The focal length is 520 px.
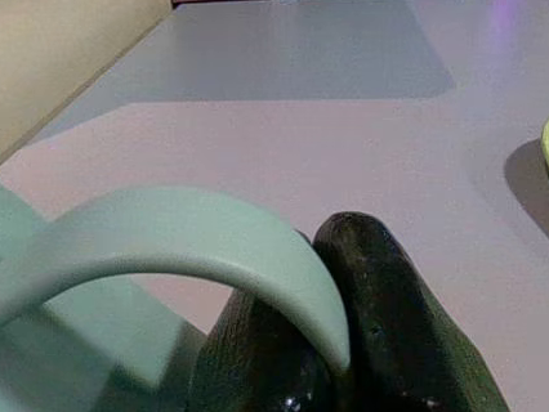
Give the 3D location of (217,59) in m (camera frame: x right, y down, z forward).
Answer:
(-0.055, -0.141, 0.500)

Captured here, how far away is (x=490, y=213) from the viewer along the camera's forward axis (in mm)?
246

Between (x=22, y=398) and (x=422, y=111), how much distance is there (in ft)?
1.07

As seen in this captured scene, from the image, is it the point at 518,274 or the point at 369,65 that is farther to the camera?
the point at 369,65

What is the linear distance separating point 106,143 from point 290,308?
32.0 cm

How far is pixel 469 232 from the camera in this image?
23.5 cm

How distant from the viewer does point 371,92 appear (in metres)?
0.39

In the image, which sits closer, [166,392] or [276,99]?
[166,392]

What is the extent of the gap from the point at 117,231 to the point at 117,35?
605 millimetres

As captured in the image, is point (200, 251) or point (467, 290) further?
point (467, 290)

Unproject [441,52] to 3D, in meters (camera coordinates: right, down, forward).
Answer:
(0.151, -0.139, 0.467)

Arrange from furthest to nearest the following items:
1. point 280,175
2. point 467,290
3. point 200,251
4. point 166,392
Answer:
point 280,175 > point 467,290 > point 166,392 > point 200,251

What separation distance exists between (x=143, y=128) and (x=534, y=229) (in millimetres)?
262

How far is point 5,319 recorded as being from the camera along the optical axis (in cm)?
6.7

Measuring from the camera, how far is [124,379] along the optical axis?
0.09 metres

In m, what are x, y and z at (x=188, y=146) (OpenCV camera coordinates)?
(-0.056, -0.039, 0.339)

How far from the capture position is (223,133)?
351 millimetres

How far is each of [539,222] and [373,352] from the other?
207 millimetres

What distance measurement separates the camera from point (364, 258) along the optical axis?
7.6 cm

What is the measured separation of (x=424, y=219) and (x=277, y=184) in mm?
82

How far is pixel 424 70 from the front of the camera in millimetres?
426

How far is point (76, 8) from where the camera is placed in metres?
0.51

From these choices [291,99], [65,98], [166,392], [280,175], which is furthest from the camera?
[65,98]
